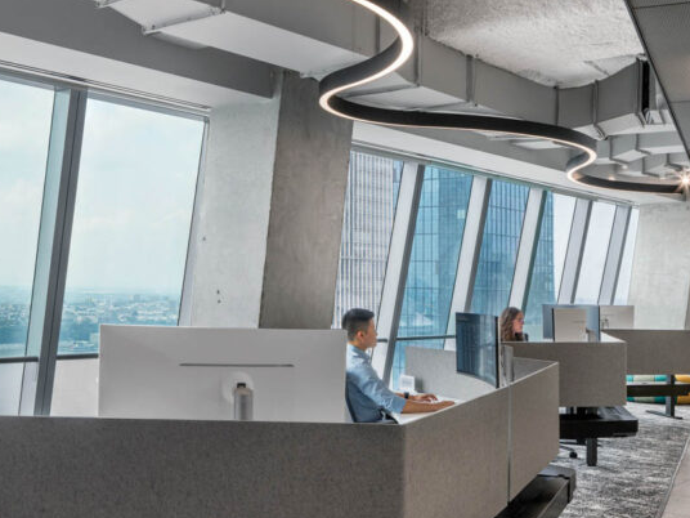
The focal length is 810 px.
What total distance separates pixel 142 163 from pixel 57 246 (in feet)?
3.57

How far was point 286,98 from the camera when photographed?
6.68 metres

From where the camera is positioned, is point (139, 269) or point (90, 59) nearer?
point (90, 59)

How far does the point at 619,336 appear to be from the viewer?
7551mm

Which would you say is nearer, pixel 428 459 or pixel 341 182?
pixel 428 459

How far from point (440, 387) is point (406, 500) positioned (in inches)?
134

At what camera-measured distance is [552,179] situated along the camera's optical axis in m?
11.2

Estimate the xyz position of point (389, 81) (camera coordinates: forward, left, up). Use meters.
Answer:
(6.45, -0.36, 1.38)

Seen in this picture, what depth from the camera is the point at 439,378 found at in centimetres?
532

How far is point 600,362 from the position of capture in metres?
5.32

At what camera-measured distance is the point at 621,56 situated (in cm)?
682

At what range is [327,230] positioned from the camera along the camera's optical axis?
275 inches

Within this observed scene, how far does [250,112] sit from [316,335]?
449 cm

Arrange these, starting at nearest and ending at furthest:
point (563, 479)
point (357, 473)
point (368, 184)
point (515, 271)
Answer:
1. point (357, 473)
2. point (563, 479)
3. point (368, 184)
4. point (515, 271)

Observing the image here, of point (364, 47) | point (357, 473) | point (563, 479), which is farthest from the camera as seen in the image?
point (364, 47)

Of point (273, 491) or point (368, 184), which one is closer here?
point (273, 491)

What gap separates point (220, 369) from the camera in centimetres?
259

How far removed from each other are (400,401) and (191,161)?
13.9 ft

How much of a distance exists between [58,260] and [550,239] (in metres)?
8.30

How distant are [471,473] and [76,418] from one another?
1079 mm

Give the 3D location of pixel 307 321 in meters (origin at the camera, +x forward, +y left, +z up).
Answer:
(6.93, 0.31, -0.53)

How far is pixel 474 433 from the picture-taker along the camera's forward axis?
232 cm

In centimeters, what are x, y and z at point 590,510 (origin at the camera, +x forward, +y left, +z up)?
(504, -159, -164)
